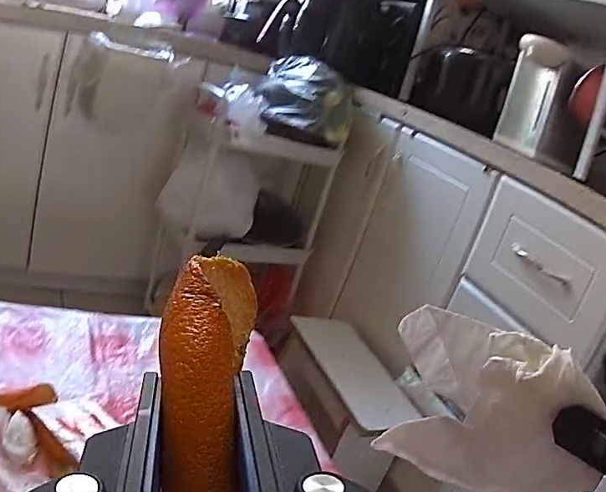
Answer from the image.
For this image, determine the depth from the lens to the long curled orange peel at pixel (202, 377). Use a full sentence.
The long curled orange peel at pixel (202, 377) sits 0.107 metres from the camera.

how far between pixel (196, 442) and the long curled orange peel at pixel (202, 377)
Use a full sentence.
The segment joining pixel (196, 442) and the long curled orange peel at pixel (202, 377) has a length of 0.014 metres.

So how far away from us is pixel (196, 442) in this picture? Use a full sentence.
As far as I can tell, pixel (196, 442) is 0.101 metres from the camera.

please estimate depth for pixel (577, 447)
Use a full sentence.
From the viewpoint of this photo, pixel (577, 447) is 0.183 metres away.

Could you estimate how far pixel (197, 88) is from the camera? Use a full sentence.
Relative to the camera, pixel (197, 88) sits at a depth of 1.237 metres.

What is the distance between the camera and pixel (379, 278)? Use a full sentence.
Pixel (379, 278) sits 1.223 metres from the camera.

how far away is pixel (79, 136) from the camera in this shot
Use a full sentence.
Seen from the camera, pixel (79, 136) lies at a depth of 1.185 metres.

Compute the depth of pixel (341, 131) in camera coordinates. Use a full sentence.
In this image, the depth of pixel (341, 131) is roughly 1.218 metres.

